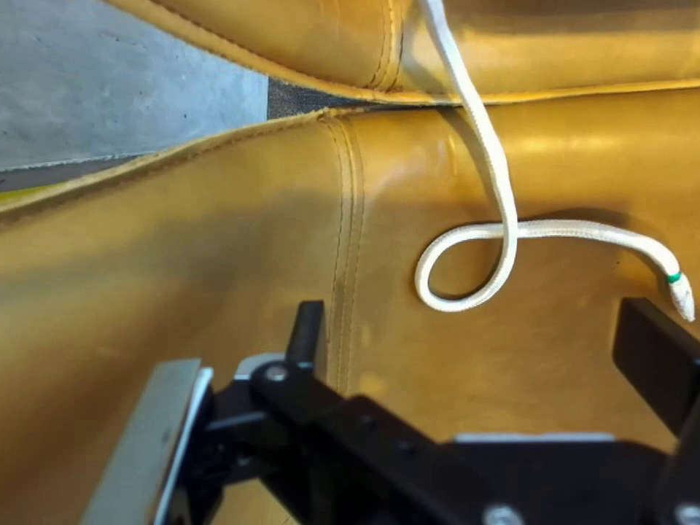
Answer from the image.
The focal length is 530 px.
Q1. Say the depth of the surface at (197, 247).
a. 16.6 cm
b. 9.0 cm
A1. a

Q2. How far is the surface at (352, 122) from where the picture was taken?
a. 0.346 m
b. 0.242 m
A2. b

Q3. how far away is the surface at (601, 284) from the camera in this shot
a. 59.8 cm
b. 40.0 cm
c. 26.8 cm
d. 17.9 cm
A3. c

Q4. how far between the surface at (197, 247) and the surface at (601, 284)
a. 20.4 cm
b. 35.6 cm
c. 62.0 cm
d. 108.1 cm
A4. a

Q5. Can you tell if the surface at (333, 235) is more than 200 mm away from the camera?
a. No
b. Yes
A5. b

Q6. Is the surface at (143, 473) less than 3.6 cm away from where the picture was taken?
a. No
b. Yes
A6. a

